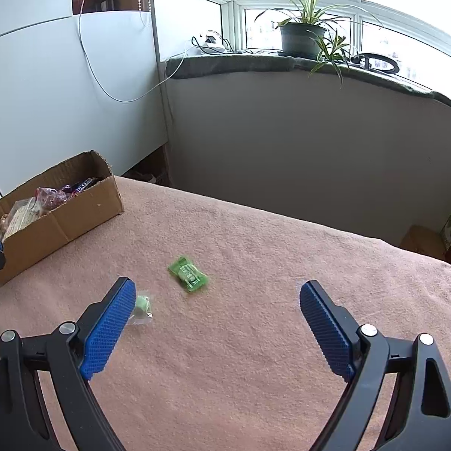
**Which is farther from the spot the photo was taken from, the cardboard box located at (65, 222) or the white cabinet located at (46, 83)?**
Comparing the cardboard box located at (65, 222) with the white cabinet located at (46, 83), the object at greater depth is the white cabinet.

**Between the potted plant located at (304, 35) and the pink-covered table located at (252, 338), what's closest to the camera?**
Of the pink-covered table located at (252, 338) and the potted plant located at (304, 35), the one nearer the lens is the pink-covered table.

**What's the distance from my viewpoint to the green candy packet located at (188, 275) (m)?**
The depth of the green candy packet located at (188, 275) is 0.242 m.

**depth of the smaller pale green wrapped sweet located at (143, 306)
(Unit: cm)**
The distance from the camera to the smaller pale green wrapped sweet located at (143, 306) is 21.0 cm.

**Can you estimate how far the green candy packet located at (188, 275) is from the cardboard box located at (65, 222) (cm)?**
Straight-line distance, the cardboard box located at (65, 222) to the green candy packet located at (188, 275): 18.9 cm.

